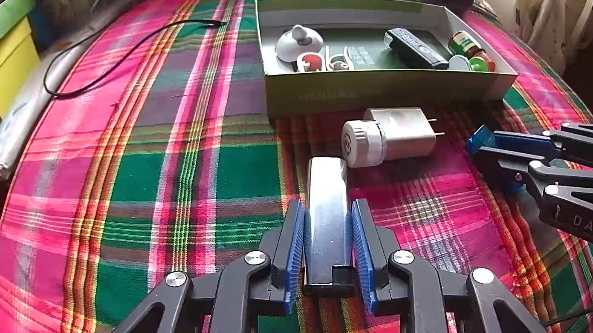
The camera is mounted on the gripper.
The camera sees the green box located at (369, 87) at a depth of 0.18 meters.
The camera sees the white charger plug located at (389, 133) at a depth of 0.15 meters.
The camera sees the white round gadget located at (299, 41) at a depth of 0.21 meters.
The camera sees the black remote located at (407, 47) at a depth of 0.23 meters.
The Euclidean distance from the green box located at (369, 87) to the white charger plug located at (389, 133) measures 0.04 meters.
